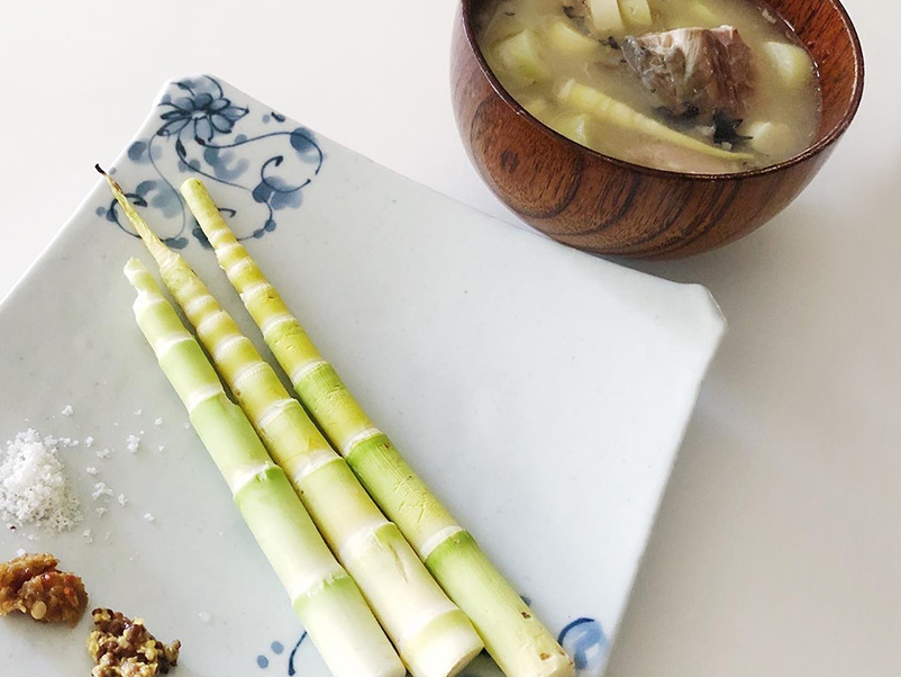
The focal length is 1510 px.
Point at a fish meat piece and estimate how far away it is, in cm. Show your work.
Pixel: (693, 69)
Edge pixels: (621, 51), (752, 83)
Span in the image = √((752 − 621)² + (83 − 51)²) = 135 px
Real span ≈ 4.0 cm
Distance from the camera = focal length × real span ÷ span in the image = 1510 × 4.0 ÷ 135 = 44.7 cm
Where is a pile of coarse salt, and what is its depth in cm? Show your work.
Pixel: (32, 484)
Edge pixels: (6, 443), (61, 530)
Span in the image = √((61 − 6)² + (530 − 443)²) = 103 px
Real span ≈ 2.7 cm
Distance from the camera = focal length × real span ÷ span in the image = 1510 × 2.7 ÷ 103 = 39.6 cm
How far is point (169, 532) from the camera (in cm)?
39.7
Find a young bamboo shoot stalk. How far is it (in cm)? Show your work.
Pixel: (322, 484)
Edge pixels: (107, 177), (457, 669)
Span in the image = √((457 − 107)² + (669 − 177)²) = 604 px
Real span ≈ 15.7 cm
Distance from the camera = focal length × real span ÷ span in the image = 1510 × 15.7 ÷ 604 = 39.2 cm
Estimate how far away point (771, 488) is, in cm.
43.4
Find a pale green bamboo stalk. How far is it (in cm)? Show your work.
Pixel: (634, 119)
Edge pixels: (560, 90), (753, 158)
Span in the image = √((753 − 560)² + (158 − 90)²) = 205 px
Real span ≈ 6.1 cm
Distance from the camera = focal length × real span ÷ span in the image = 1510 × 6.1 ÷ 205 = 44.9 cm
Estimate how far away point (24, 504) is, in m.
0.391
